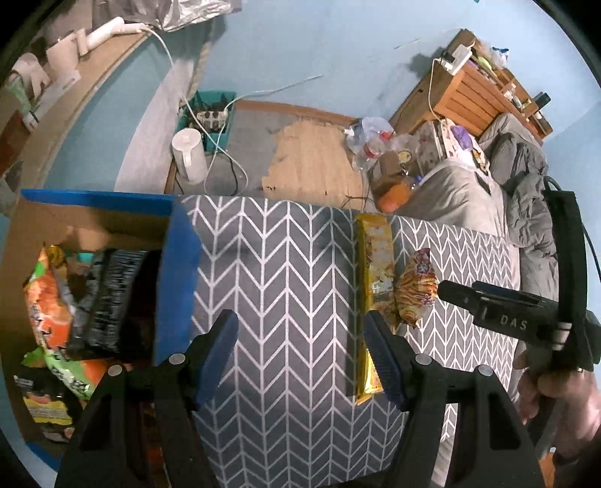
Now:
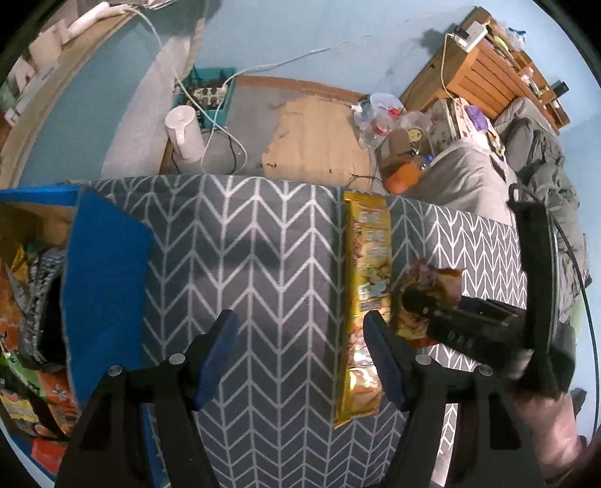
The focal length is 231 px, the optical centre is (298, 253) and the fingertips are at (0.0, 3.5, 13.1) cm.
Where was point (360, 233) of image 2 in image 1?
[370, 244]
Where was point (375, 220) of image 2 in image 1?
[380, 233]
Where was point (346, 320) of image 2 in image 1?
[362, 312]
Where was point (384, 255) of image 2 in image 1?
[388, 260]
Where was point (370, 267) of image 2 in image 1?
[379, 268]
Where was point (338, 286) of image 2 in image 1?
[354, 286]
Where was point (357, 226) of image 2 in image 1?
[368, 238]
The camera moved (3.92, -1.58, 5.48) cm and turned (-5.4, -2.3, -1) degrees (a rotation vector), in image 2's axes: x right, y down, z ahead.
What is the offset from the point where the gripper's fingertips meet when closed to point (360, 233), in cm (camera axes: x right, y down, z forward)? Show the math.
Match in image 1: (370, 244)
Lens distortion: too large to triangulate
Estimated depth: about 19.3 cm
Right of the camera = (x - centre x) * depth / focal length = (360 - 298) * 19.3 / 231 = 5.2 cm
Down from the camera = (y - centre y) * depth / focal length = (233 - 253) * 19.3 / 231 = -1.7 cm
From the fingertips = (right, down, depth) - fingertips = (5.2, -1.7, 19.3) - (0.0, 3.5, 13.1) = (5.2, -5.2, 6.2) cm
If I closed now, would that point be between the fingertips? no
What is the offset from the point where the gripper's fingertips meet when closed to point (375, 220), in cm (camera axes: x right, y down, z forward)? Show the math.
Match in image 1: (380, 233)
Lens distortion: too large to triangulate
Estimated depth: about 19.8 cm
Right of the camera: about 6.9 cm
Down from the camera: about -3.0 cm
From the fingertips = (right, down, depth) - fingertips = (6.9, -3.0, 19.8) - (0.0, 3.5, 13.1) = (6.9, -6.5, 6.7) cm
If I closed now, would that point be between the fingertips? no
